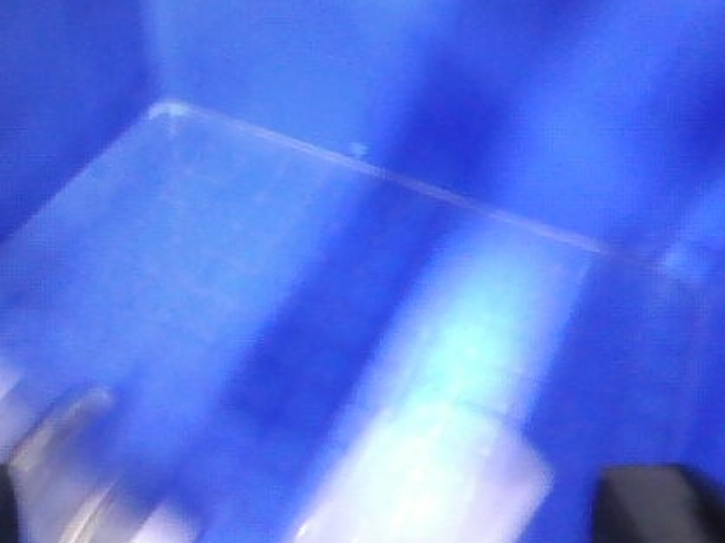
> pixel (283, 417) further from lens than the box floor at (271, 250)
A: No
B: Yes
A
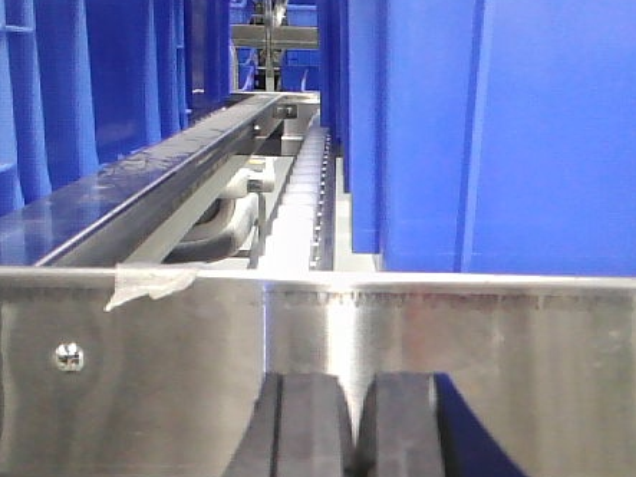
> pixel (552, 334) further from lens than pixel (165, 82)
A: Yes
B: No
B
